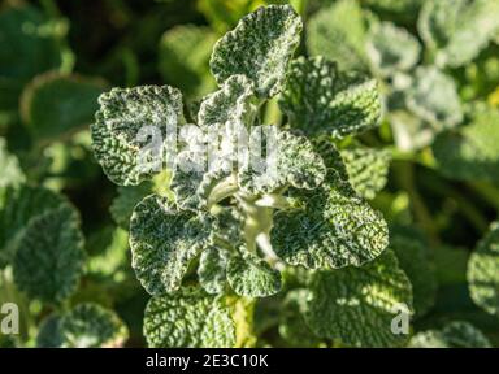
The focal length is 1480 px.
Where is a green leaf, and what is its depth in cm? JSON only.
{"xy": [329, 229], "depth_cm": 40.6}
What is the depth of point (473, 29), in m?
0.509
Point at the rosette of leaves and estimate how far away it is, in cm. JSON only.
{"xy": [250, 192], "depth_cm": 39.8}
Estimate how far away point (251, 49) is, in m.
0.414
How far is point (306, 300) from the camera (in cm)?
44.9
